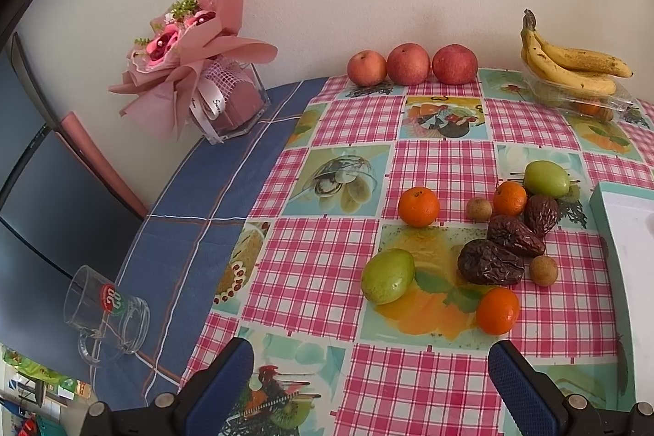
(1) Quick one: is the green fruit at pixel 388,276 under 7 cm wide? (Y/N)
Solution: Y
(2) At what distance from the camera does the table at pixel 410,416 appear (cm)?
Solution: 18.4 cm
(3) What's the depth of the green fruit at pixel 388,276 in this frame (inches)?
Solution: 8.5 in
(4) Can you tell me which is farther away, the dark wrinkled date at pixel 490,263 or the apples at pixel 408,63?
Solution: The apples
